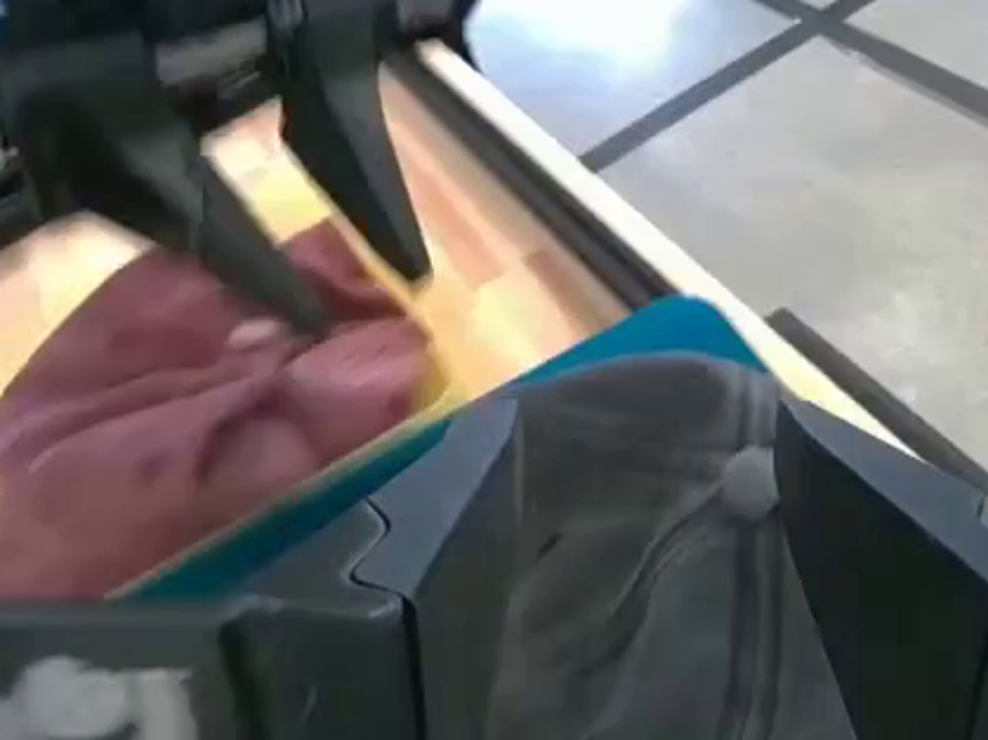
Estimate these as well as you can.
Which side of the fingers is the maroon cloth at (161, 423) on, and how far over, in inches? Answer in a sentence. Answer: The side-to-side move that centers the gripper on the maroon cloth at (161, 423) is 7 in left.
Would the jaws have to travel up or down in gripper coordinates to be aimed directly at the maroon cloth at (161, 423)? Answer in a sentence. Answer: For pointing at the maroon cloth at (161, 423), the required vertical shift in the end effector's frame is down.
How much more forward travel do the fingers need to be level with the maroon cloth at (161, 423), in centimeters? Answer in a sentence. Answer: The forward distance from the fingertips along the approach axis to the maroon cloth at (161, 423) is 16 cm.
